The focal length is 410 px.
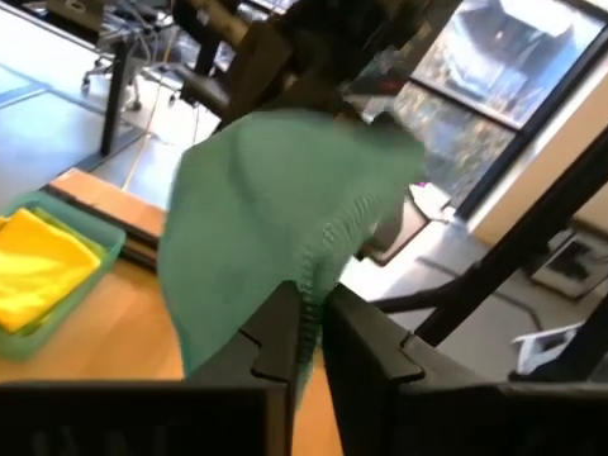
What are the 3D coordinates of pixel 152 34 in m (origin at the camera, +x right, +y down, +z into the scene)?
(-0.788, -1.005, 2.080)

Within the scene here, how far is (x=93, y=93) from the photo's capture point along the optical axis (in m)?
2.761

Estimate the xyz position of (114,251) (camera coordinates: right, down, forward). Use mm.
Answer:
(-316, 39, 661)

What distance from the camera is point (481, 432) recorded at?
39 millimetres

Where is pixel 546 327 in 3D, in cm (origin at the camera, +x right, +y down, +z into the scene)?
(168.0, 69.2, 294.2)

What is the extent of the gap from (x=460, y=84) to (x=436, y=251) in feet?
4.366

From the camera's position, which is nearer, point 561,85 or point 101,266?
point 101,266

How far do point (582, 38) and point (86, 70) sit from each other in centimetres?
357.8

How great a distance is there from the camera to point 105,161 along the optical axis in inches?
88.09

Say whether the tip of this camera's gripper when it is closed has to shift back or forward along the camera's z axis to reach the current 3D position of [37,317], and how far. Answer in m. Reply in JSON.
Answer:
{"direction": "forward", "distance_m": 0.392}

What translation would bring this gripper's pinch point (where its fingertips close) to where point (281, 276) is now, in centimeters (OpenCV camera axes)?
(-0.9, -0.7, 0.2)

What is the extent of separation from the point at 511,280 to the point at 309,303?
3.580 metres

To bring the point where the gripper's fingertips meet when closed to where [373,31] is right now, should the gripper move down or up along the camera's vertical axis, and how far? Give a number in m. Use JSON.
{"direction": "up", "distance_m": 0.139}

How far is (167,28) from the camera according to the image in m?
2.227

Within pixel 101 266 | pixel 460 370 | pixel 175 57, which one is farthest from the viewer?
pixel 175 57

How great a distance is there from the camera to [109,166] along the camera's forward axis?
2214mm

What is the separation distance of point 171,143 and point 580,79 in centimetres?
290.7

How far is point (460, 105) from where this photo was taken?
3337mm

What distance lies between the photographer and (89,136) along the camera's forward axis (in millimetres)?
2369

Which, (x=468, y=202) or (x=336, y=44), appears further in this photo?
(x=468, y=202)

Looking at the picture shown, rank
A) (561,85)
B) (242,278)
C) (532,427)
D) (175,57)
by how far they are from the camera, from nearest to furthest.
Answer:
(532,427) < (242,278) < (175,57) < (561,85)

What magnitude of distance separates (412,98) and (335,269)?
140.23 inches

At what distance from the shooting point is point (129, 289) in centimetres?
68.0

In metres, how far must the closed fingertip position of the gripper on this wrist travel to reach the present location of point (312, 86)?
0.176

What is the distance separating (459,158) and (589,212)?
1031mm

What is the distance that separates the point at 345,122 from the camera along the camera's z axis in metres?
0.255
